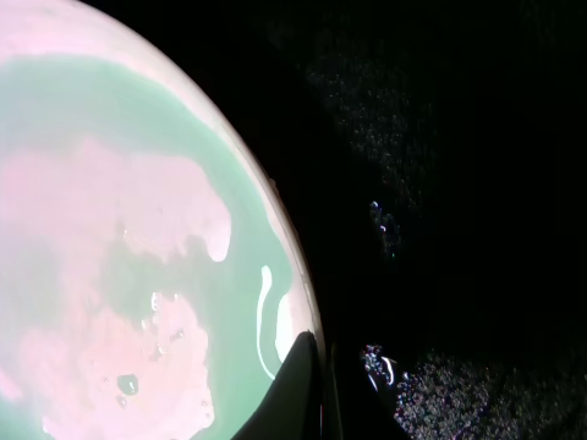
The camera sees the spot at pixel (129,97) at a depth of 4.2 in.
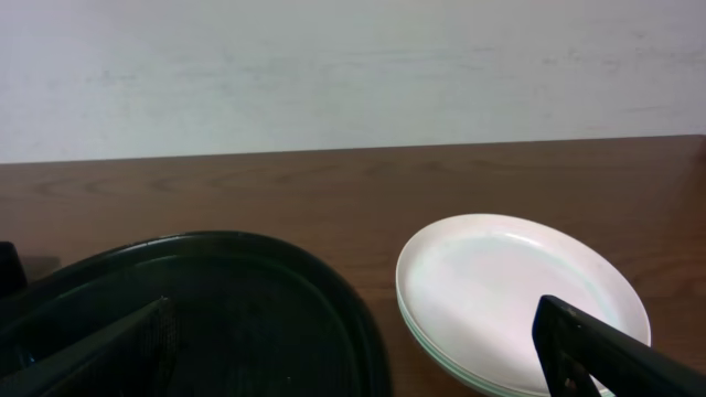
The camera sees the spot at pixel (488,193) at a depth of 18.2 in.
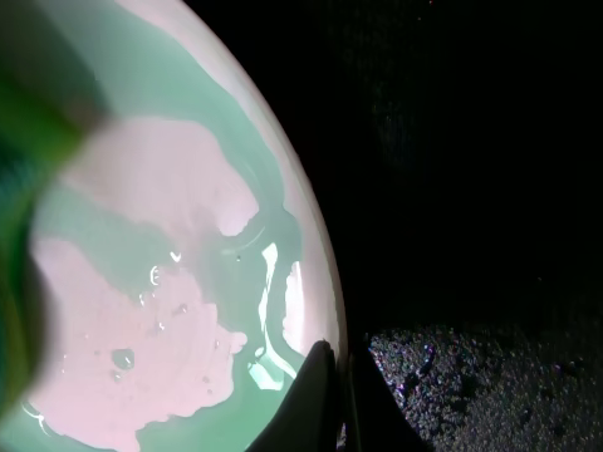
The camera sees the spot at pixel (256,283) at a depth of 4.4 in.
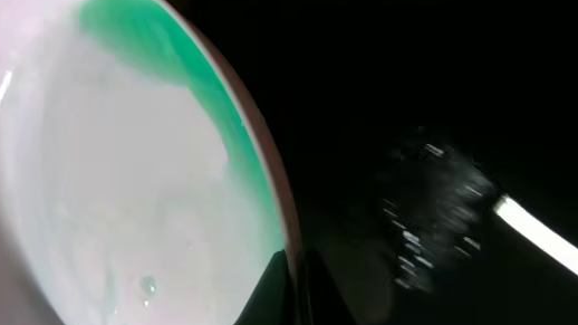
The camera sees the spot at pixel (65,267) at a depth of 5.9 in.
